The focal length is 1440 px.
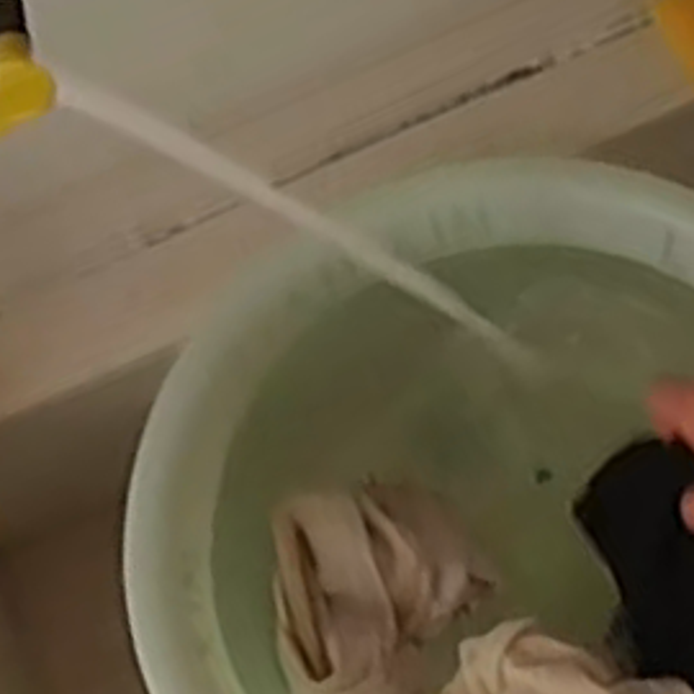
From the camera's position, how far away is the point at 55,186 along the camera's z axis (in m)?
0.67

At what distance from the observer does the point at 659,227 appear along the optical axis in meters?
0.65

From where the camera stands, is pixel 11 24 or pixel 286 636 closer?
pixel 11 24

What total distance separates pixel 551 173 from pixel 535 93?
0.193 feet

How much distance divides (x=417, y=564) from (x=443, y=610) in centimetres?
2.5

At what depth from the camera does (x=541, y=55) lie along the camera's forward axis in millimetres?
692

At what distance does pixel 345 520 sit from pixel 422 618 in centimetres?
5.7

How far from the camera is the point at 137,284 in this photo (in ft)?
2.28

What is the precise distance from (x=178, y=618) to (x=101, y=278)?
16.8 cm

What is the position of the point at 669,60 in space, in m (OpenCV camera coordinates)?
(0.158, -0.141, 0.692)

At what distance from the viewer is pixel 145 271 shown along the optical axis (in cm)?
69.4

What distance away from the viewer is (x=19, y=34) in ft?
1.20

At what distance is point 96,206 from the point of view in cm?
68.0

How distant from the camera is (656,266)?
0.66 meters

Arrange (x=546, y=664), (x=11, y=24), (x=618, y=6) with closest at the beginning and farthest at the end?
(x=11, y=24) < (x=546, y=664) < (x=618, y=6)

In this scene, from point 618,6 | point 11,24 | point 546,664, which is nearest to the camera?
point 11,24

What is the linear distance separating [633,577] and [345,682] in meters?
0.13

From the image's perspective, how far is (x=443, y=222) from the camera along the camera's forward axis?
26.75 inches

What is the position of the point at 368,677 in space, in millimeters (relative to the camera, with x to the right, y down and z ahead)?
(10, 146, 646)

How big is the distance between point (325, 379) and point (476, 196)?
0.419ft

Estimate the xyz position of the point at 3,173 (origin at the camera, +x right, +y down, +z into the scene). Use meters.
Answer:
(-0.152, -0.078, 0.660)

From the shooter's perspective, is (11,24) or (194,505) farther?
(194,505)
